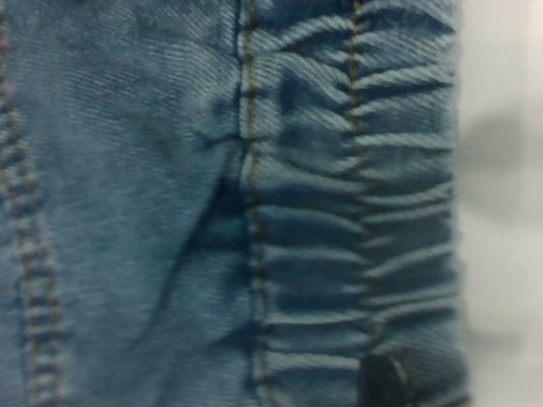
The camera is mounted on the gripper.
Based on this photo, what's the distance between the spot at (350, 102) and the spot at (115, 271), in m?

I'd say 0.071 m.

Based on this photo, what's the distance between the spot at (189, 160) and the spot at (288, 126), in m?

I'd say 0.026 m.

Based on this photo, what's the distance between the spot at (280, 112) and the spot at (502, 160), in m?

I'd say 0.050 m.

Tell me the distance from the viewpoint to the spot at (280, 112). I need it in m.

Its depth is about 0.146 m.

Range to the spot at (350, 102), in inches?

5.7 in, roughly.

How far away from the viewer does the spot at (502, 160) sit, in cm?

I'd say 14.2 cm.

